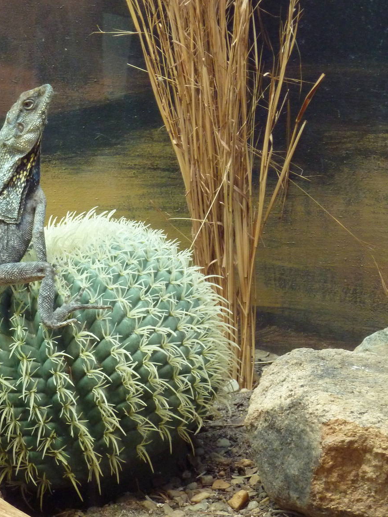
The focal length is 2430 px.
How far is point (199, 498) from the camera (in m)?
2.234
